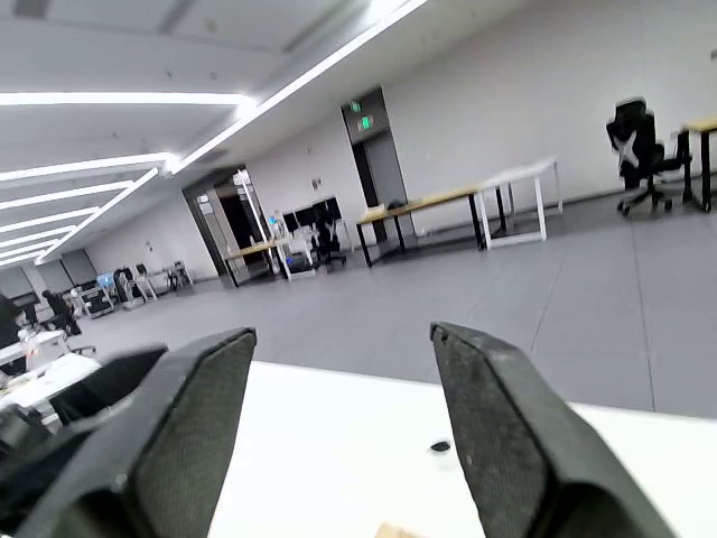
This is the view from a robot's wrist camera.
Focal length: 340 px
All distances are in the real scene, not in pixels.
distance the spot at [182, 425] to the spot at [203, 425]: 7 mm
the spot at [182, 425] camera range: 62 mm
measured distance the spot at [428, 465] to the spot at [21, 416]: 357 mm
range to the spot at [180, 446]: 61 mm
less depth (the spot at [203, 425] vs the spot at [428, 465]): the spot at [203, 425]
nearer item, the spot at [196, 433] vs the spot at [21, 416]: the spot at [196, 433]
